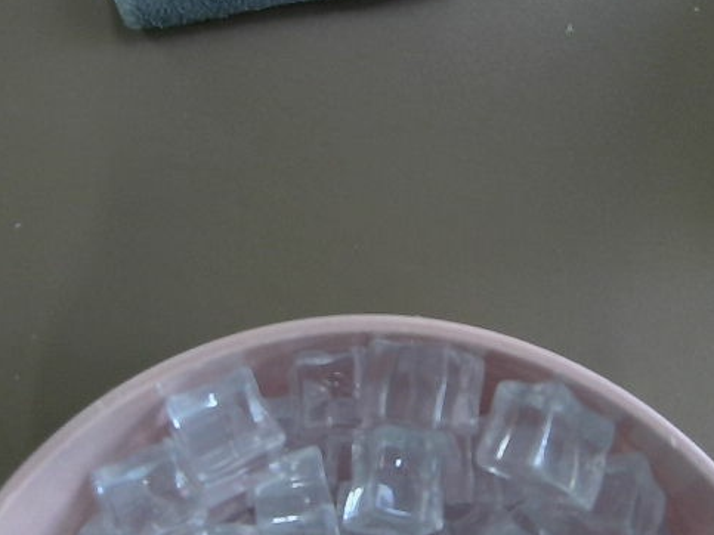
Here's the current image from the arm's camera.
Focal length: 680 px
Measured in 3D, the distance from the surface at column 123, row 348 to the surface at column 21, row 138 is 85 millimeters.
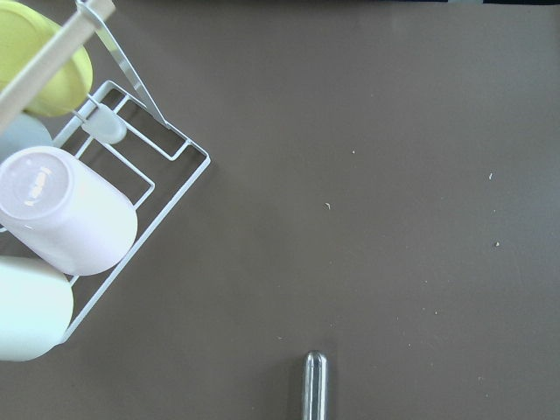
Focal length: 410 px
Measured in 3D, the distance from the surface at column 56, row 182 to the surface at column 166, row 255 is 165 millimeters.
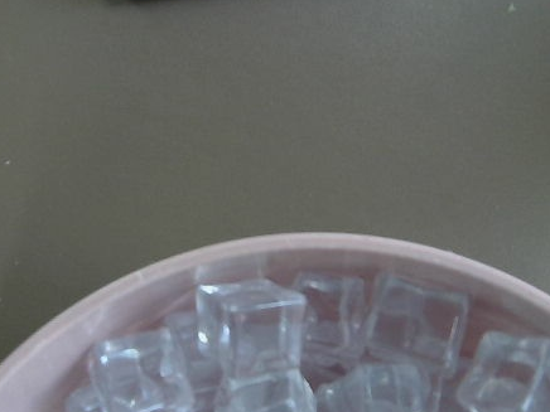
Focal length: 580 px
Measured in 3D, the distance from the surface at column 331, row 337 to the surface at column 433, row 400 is 30 millimeters.
